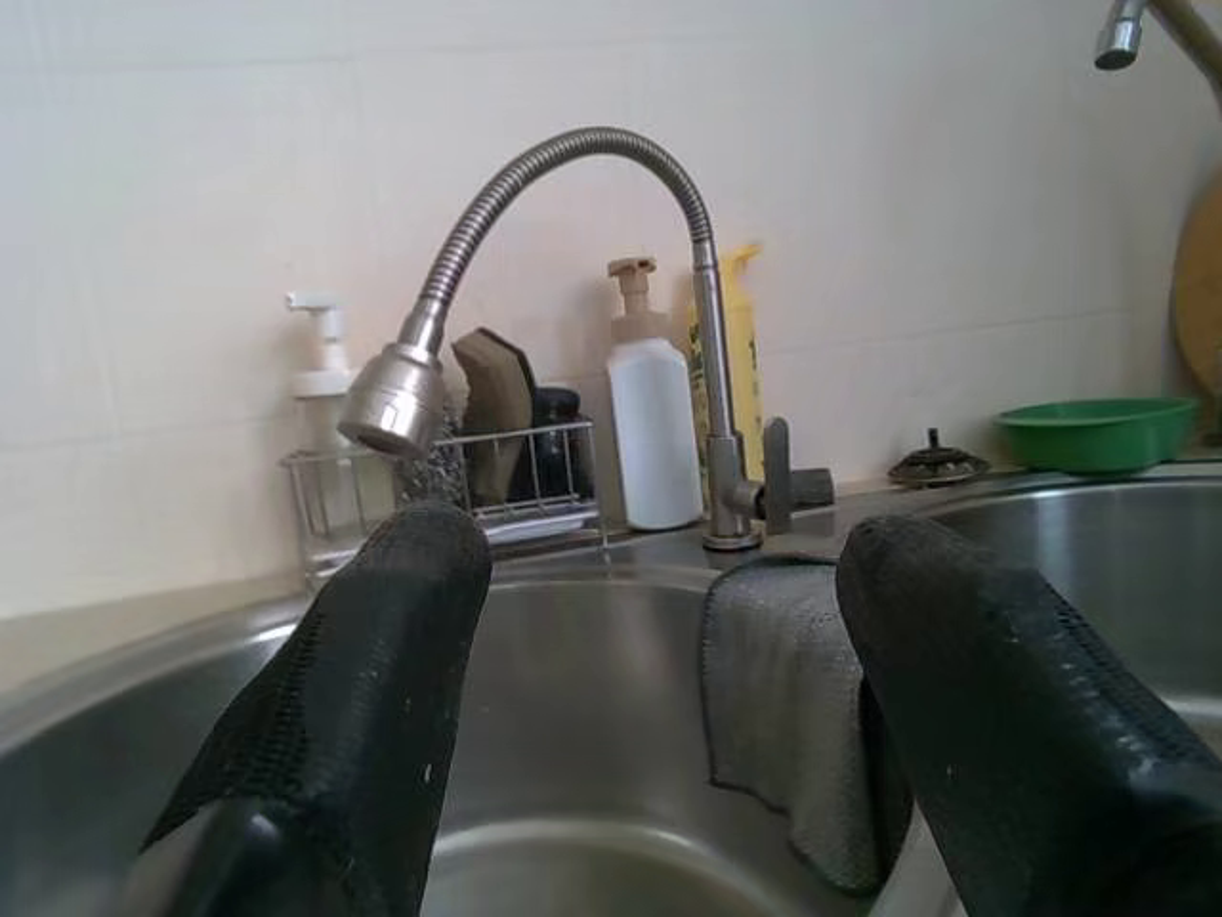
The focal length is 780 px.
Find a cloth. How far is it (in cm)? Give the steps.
Position in the image: (783, 707)
Endpoints: (765, 556), (805, 857)
Apparent span = √((805 − 765)² + (857 − 556)²) = 304 px
Real span ≈ 15.6 cm
Distance = focal length × real span ÷ apparent span = 780 × 15.6 ÷ 304 = 40.0 cm
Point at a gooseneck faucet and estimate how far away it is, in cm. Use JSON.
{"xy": [568, 146], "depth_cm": 42.1}
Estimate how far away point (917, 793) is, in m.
0.088
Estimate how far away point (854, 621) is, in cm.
10.1
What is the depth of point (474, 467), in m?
0.499
